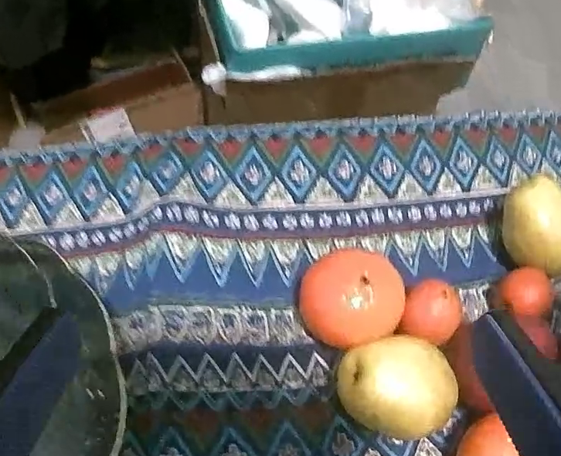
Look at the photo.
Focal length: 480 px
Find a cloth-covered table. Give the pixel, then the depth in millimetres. (198, 210), 337 mm
